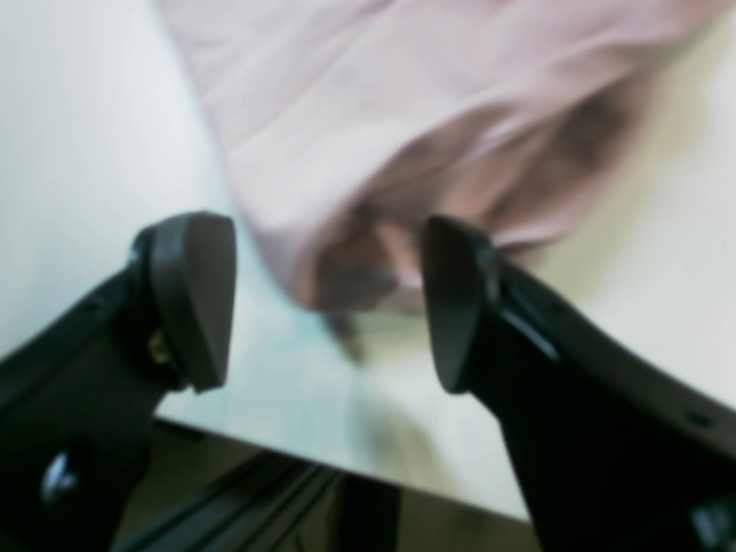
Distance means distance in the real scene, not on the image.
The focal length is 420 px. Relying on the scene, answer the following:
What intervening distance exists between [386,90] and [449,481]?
15.7cm

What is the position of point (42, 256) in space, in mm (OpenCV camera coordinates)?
(-171, -10, 204)

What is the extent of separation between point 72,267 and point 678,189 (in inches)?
10.36

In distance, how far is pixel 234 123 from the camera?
0.191 metres

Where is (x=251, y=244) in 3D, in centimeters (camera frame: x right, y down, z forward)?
(-5.3, -1.4, 18.5)

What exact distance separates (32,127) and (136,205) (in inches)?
3.51

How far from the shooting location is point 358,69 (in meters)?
0.182

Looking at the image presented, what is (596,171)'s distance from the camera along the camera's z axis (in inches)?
6.22

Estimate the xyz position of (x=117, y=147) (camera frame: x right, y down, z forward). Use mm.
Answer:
(-129, -66, 205)

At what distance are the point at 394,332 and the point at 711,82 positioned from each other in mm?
144

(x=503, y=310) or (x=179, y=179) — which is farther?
(x=179, y=179)

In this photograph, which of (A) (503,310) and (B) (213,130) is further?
(B) (213,130)

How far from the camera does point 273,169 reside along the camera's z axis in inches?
7.22

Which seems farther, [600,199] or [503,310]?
[600,199]

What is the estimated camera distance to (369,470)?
165 mm

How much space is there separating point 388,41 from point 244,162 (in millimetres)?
81

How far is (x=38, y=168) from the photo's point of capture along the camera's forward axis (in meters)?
0.212

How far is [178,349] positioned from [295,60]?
15.4 centimetres

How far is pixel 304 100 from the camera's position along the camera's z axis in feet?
0.611

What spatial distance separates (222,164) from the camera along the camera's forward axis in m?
0.190

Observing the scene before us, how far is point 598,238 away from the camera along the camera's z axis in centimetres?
16.0
